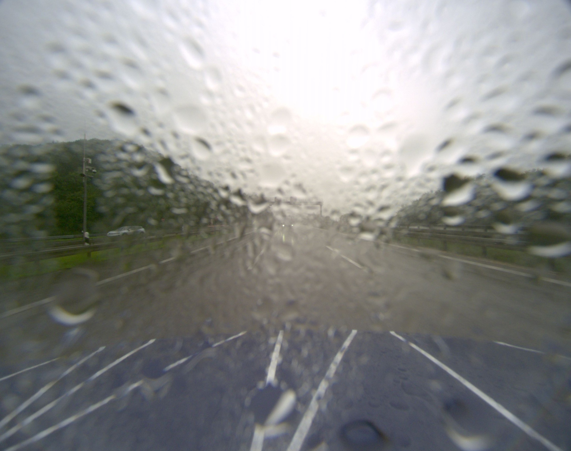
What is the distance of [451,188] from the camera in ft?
175

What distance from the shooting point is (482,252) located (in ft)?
27.2

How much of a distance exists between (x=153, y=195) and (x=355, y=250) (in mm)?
85100

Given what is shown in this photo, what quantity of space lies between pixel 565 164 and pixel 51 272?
62771 millimetres

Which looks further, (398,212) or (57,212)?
(398,212)

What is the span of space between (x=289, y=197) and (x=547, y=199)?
45.1 metres

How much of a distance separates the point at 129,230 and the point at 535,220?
63.4 m

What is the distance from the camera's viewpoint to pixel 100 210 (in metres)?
64.3

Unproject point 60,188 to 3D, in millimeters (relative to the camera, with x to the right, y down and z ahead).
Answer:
(-72359, -11916, 67745)

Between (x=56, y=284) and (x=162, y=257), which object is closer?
(x=56, y=284)

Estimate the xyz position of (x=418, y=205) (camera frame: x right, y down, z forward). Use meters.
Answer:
(38.17, -5.68, 62.24)

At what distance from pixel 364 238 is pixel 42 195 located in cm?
7483

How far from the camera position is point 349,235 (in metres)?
20.7

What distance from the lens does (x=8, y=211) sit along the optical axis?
152 feet

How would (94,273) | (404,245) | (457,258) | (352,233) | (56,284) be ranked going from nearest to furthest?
1. (56,284)
2. (94,273)
3. (457,258)
4. (404,245)
5. (352,233)

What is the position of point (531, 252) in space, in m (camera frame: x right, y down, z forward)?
(7.20, 0.78, 6.43)

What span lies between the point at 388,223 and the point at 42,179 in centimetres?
9447

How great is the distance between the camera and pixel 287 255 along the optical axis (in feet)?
32.0

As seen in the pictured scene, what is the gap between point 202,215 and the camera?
6014cm

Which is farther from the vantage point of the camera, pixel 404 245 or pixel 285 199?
pixel 285 199

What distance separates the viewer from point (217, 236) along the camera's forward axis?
82.8 feet

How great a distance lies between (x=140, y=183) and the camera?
74.0 meters

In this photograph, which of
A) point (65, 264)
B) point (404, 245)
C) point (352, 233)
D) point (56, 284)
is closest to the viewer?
point (56, 284)
